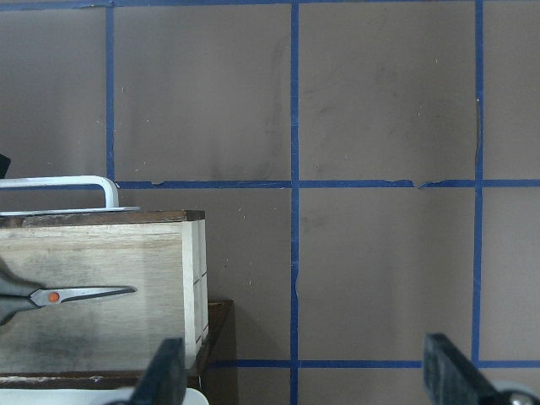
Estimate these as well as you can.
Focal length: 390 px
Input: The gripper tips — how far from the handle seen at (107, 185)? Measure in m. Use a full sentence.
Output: From the fingertips, the distance to the handle seen at (107, 185) comes to 0.322 m.
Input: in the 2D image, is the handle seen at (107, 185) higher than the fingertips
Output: Yes.
